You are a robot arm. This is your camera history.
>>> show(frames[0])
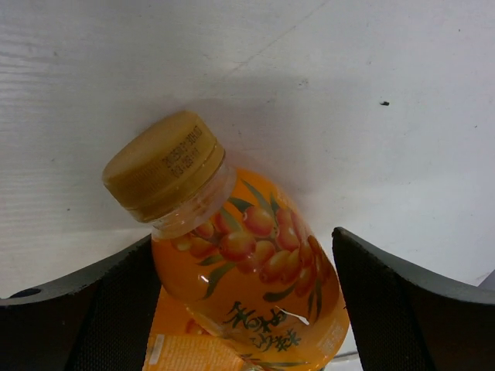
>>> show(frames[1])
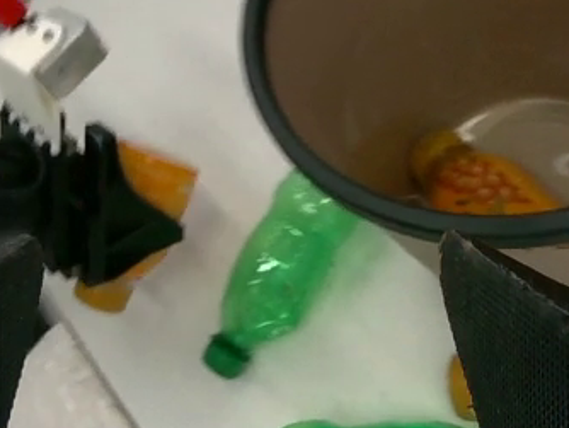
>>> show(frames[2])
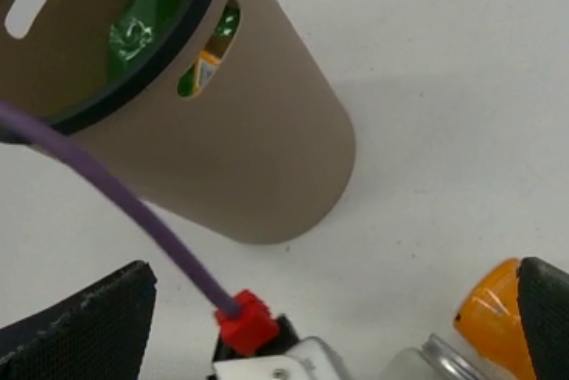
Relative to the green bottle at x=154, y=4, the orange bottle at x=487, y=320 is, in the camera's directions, 21 centimetres right, 20 centimetres down and 3 centimetres back.
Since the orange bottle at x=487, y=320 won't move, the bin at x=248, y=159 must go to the right in the image to meet it.
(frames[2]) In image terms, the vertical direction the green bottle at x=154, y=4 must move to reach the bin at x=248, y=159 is down.
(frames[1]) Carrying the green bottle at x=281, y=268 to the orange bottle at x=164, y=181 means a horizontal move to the left in the frame.
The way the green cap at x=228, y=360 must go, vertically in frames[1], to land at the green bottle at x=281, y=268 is up.
